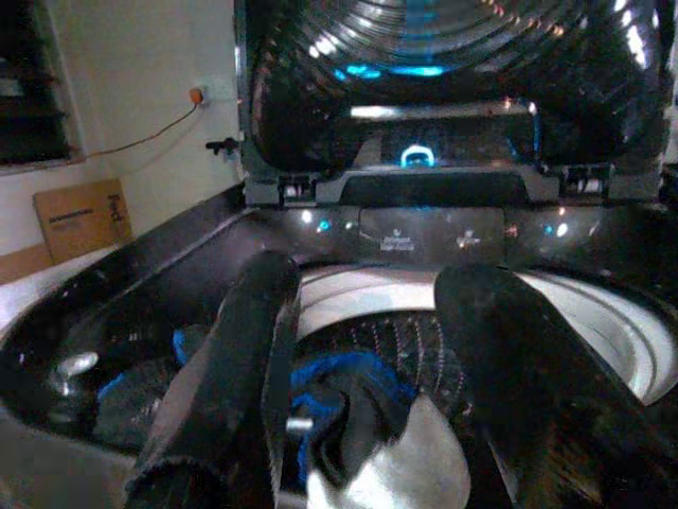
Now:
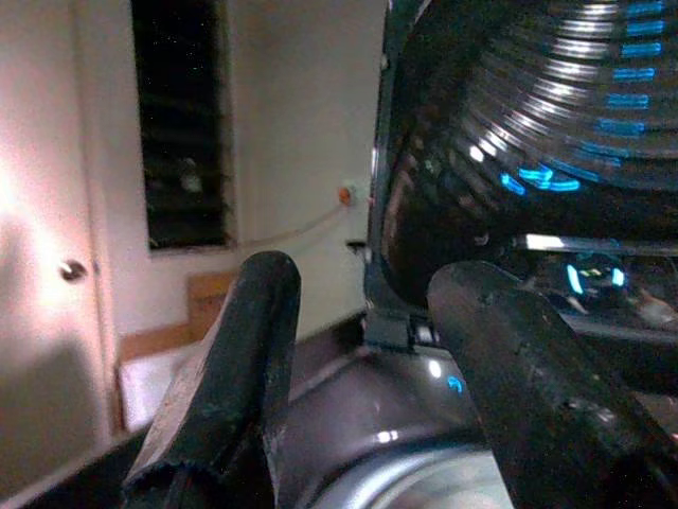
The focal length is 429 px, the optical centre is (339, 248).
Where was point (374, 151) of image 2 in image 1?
[235, 47]
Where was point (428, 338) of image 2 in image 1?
[293, 193]
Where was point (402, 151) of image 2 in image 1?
[259, 48]
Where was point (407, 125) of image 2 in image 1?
[261, 27]
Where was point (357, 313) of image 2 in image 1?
[238, 184]
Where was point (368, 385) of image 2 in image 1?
[254, 233]
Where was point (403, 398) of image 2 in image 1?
[280, 238]
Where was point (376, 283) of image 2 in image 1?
[251, 158]
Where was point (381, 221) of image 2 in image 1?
[249, 104]
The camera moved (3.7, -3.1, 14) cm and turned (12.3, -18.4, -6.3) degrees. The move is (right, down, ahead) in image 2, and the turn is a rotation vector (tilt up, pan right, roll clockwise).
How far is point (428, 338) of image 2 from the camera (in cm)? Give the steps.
Match in image 1: (293, 193)
Lens distortion: small
Corrected for the turn = (293, 193) rotated by (-12.3, 18.4, 6.3) degrees = (434, 289)
Parallax in y = 289 - 338 = -49 px
Pixels from centre = 289 - 248 = 41 px
Depth = (focal length * move down - pixels from centre * move ahead) / parallax = (429 * (-3.1) - 41 * 14) / (-49) = (-1329.9 - 574) / (-49) = -1903.9 / (-49) = 38.9 cm
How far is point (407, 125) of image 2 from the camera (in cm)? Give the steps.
Match in image 1: (261, 27)
Lens distortion: small
Corrected for the turn = (261, 27) rotated by (-12.3, 18.4, 6.3) degrees = (419, 134)
Parallax in x = 419 - 407 = 12 px
Pixels from centre = 419 - 339 = 80 px
Depth = (focal length * move right - pixels from centre * move ahead) / parallax = (429 * 3.7 - 80 * 14) / 12 = (1587.3 - 1120) / 12 = 467.3 / 12 = 38.9 cm
